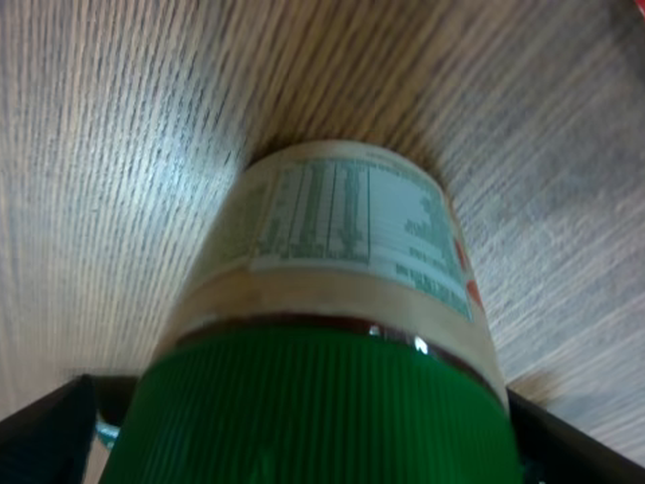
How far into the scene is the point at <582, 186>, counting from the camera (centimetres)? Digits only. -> 11.6
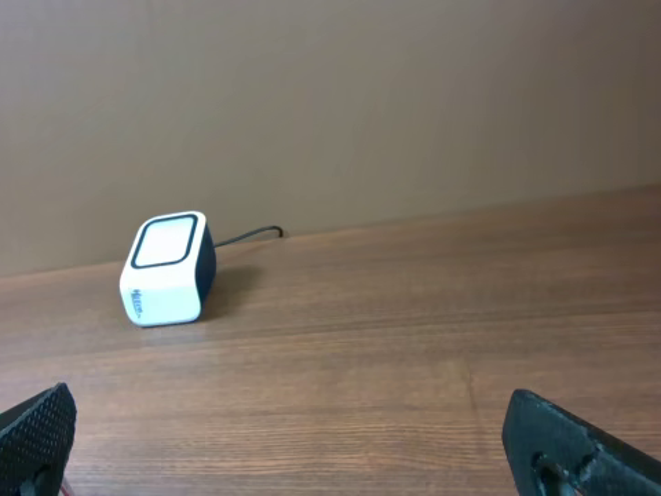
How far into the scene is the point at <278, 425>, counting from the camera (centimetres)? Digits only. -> 33.7
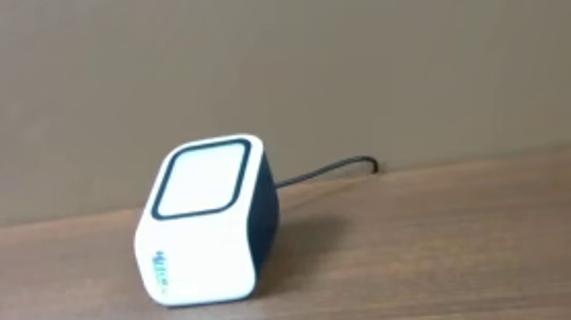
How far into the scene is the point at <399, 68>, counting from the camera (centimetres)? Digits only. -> 59.9
